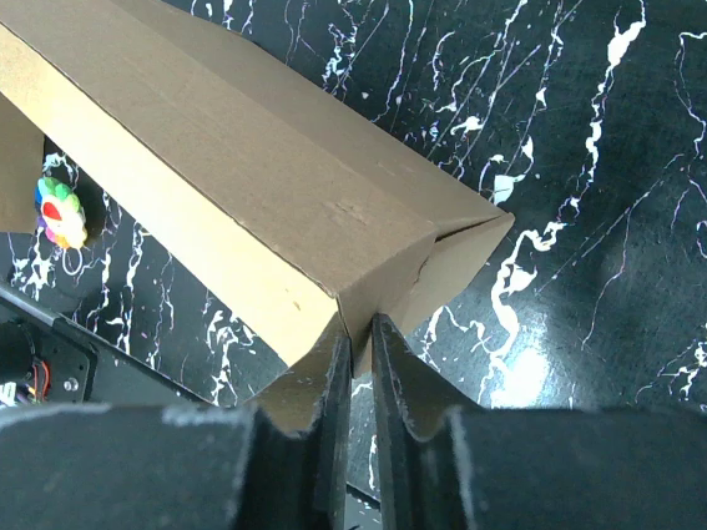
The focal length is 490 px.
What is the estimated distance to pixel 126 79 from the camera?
19.7 cm

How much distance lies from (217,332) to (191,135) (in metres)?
0.276

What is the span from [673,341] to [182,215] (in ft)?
0.934

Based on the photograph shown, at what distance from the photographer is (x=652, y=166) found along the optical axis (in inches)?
11.20

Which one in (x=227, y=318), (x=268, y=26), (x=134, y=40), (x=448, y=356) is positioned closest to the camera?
(x=134, y=40)

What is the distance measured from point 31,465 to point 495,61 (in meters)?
0.341

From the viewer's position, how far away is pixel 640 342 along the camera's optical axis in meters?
0.295

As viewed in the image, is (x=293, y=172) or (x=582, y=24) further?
(x=582, y=24)

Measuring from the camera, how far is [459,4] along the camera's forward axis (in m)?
0.324

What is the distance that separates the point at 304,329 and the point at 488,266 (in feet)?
0.675

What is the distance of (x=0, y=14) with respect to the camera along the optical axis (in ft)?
0.694

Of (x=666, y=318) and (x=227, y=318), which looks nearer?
(x=666, y=318)

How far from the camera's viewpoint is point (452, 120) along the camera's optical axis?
332 mm

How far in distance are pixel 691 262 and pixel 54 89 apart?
1.119 feet

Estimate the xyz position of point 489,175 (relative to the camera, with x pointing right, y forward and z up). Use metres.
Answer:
(0.091, 0.324, 0.060)

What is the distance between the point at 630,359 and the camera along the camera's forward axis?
0.298 m

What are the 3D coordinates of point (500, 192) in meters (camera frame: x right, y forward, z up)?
(0.098, 0.323, 0.048)

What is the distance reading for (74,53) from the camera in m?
0.202

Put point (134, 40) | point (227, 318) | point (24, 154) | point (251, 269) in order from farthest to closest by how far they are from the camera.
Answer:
point (24, 154), point (227, 318), point (134, 40), point (251, 269)

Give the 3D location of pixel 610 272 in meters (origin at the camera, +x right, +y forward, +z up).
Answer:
(0.160, 0.299, -0.005)

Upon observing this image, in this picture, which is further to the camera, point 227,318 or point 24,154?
point 24,154

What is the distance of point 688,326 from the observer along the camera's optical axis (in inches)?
11.16

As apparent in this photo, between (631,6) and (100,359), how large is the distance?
0.529 metres
